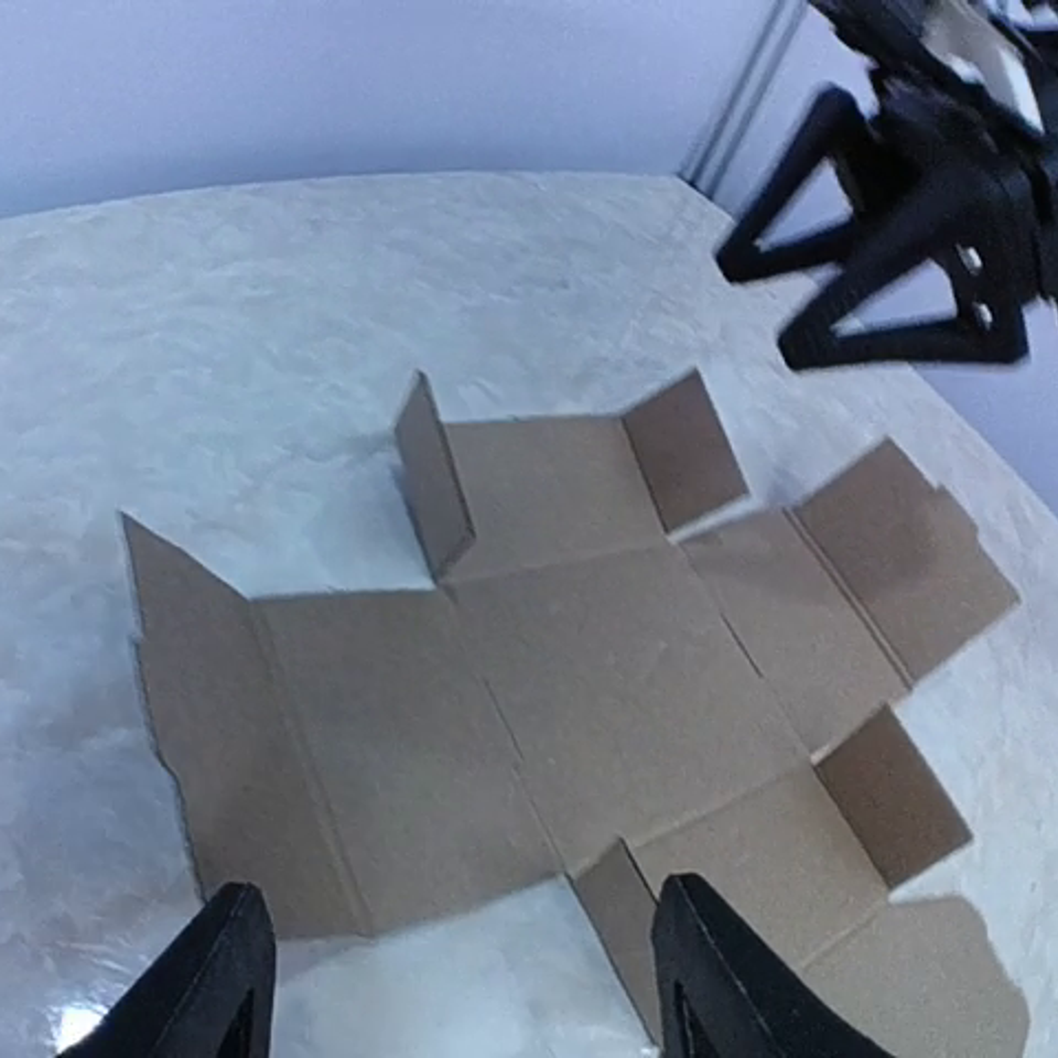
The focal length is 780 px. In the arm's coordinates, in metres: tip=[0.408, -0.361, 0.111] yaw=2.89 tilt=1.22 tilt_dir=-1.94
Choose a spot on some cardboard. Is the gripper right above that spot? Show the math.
Cardboard: at (618, 706)
Where the gripper would land: (338, 1006)
Error right in the image ~ 0.084 m
Error up in the image ~ 0.097 m
Image right, in the arm's axes = (cos(yaw), sin(yaw)) = (cos(2.89), sin(2.89)) = (-0.969, 0.249)
Image up, in the arm's axes = (-sin(yaw), cos(yaw)) = (-0.249, -0.969)
Move = error right * image right + error up * image up = 0.084 * (-0.969, 0.249) + 0.097 * (-0.249, -0.969) = (-0.106, -0.073) m
Target = tip + move = (0.408, -0.361) + (-0.106, -0.073) = (0.302, -0.434) m
Distance to move = sqrt((-0.106)**2 + (-0.073)**2) = 0.129 m
Lined up (within 0.02 m)? 0.129 >= 0.02, so no
